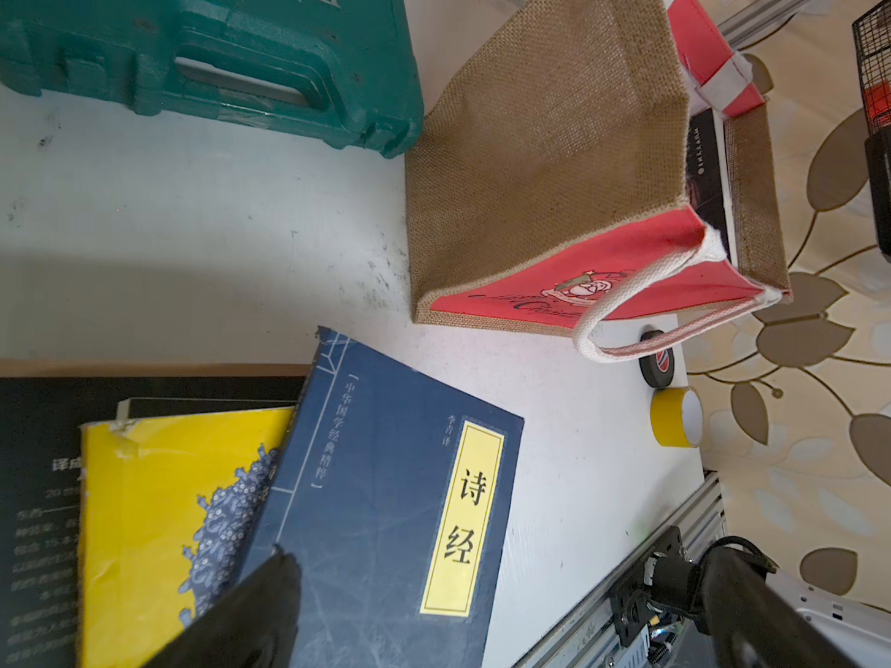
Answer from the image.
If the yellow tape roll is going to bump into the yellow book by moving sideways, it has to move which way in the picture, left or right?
left
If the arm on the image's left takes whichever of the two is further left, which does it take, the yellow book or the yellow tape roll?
the yellow book
